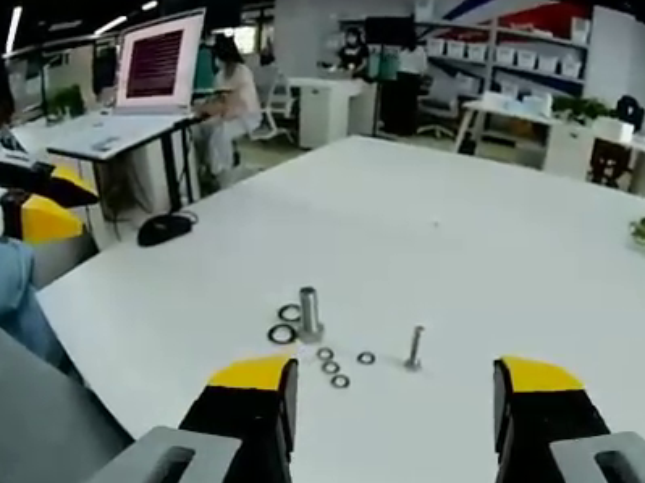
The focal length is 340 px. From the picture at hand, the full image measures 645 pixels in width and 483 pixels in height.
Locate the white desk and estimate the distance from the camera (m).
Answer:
(489, 260), 0.513 m

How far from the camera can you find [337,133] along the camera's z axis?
12.033 ft

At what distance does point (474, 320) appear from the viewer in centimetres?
39.7

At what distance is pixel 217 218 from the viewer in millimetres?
656

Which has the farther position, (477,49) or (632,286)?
(477,49)

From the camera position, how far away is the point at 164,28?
65.6cm

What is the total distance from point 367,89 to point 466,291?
383.9 centimetres

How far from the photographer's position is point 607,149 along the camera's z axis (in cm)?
251.3

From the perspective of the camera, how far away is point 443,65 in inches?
176.51

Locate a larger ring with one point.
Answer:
[280,335]

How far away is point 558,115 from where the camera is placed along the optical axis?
8.169 feet

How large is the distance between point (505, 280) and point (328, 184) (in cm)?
47.8

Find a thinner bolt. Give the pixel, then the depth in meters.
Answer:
(414, 346), 0.323 meters

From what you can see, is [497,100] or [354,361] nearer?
[354,361]

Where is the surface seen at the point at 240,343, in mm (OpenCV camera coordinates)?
(-99, 118, 380)

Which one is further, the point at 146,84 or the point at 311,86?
the point at 311,86

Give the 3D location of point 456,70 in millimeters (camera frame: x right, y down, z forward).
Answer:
(1957, -2592, 4407)

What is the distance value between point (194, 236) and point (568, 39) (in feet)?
17.430

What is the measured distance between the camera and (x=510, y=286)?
17.68 inches

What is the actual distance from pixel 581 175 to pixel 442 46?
3306 mm
